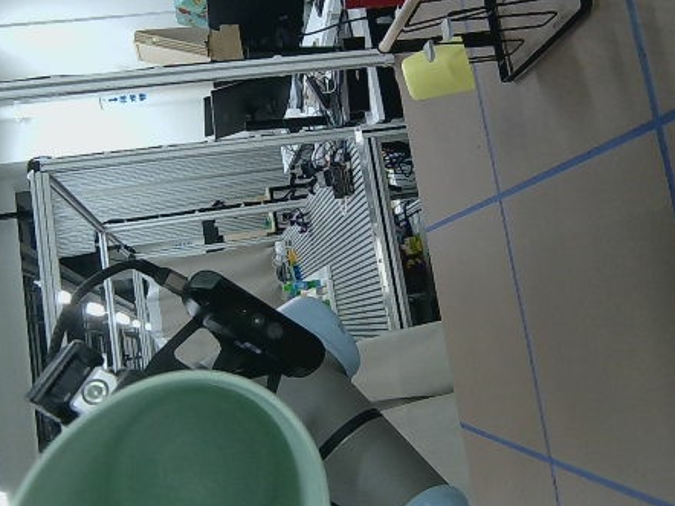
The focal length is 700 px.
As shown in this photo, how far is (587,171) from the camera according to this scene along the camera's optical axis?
836mm

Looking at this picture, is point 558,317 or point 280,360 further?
point 558,317

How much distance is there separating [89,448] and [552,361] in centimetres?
89.0

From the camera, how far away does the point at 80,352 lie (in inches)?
11.04

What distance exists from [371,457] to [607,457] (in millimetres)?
554

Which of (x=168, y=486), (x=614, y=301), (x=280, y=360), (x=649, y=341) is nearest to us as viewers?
(x=168, y=486)

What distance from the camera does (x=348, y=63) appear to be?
1.487 metres

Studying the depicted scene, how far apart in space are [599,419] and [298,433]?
814 mm

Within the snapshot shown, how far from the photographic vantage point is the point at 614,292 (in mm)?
821

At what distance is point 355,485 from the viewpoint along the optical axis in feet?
1.491

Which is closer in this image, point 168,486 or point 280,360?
point 168,486

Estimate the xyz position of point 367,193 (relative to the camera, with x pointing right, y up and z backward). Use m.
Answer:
(0.090, 0.180, -2.121)

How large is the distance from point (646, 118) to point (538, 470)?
616 millimetres

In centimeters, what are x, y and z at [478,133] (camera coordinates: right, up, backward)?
(22.8, 19.3, -113.2)

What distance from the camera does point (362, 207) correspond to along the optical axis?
2.175 metres

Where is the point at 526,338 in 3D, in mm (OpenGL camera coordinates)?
(286, -129, -1081)

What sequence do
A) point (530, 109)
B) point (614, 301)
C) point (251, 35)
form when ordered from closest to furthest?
1. point (614, 301)
2. point (530, 109)
3. point (251, 35)

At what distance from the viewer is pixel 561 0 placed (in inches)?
32.26

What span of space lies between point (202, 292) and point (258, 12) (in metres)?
2.015

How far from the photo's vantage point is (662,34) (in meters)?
0.666

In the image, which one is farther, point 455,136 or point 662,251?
point 455,136

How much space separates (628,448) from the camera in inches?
33.35

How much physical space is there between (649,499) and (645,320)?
0.213 meters
